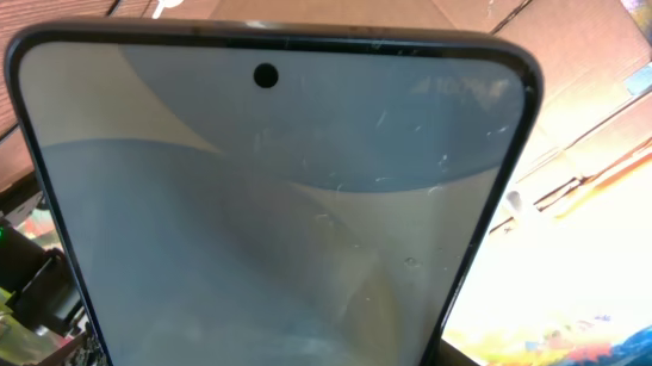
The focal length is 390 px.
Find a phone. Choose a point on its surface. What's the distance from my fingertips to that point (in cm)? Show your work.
Where the fingertips would meet: pixel (268, 352), depth ≈ 9.5 cm
Phone: pixel (274, 160), depth ≈ 6.6 cm
Forward = object depth - fingertip depth = 6.6 - 9.5 = -2.9 cm
Right of the fingertips ≈ 0.1 cm
Down from the fingertips ≈ -4.3 cm
Distance = √(forward² + right² + down²) = √((-2.9)² + 0.1² + (-4.3)²) = 5.2 cm
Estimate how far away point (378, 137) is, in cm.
6.3
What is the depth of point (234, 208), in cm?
7.1
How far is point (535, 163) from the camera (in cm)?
87.8
